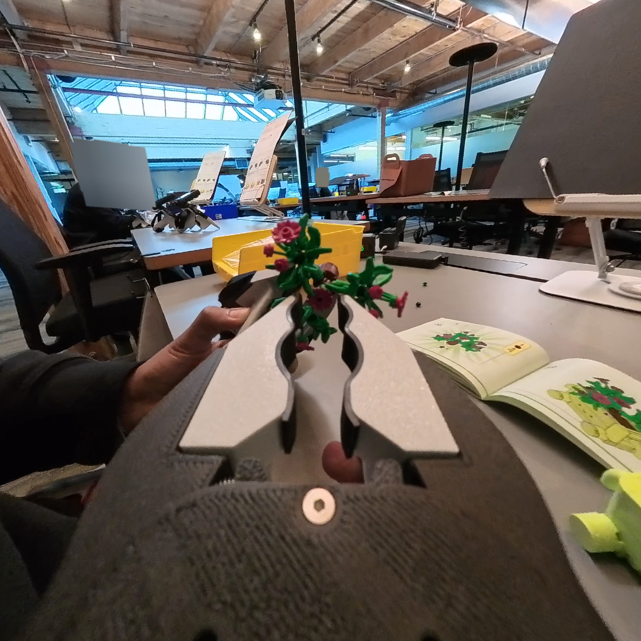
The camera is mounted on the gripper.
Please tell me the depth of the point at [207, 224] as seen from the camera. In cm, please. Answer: Around 118 cm.
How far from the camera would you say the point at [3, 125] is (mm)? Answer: Around 1224 mm.
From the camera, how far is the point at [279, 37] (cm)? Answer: Around 481 cm.
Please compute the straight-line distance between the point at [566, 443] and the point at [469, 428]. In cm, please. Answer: Around 20 cm.
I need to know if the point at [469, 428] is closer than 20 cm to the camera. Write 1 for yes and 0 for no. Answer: 1
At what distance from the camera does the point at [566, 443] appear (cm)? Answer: Around 20 cm.
